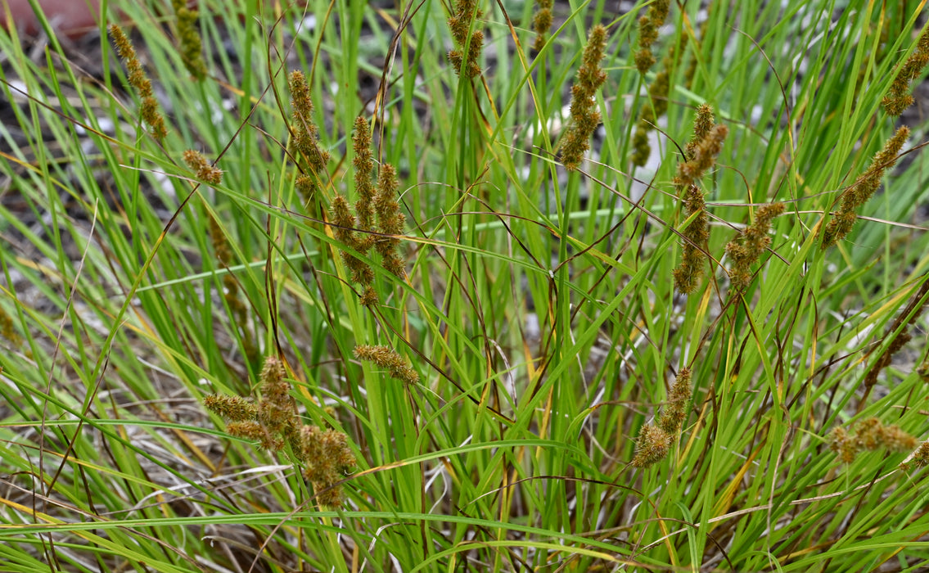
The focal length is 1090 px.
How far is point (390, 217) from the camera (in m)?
0.42
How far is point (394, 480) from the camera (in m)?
0.52
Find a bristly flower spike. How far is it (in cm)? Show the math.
Pixel: (585, 101)
Edge pixels: (570, 169), (598, 24)
Size in pixels = sqrt((598 - 570)**2 + (169 - 24)**2) = 148 px
Real size ~ 5.7 cm
Distance from the camera = focal length * real size / size in pixels = 1090 * 5.7 / 148 = 42.0 cm
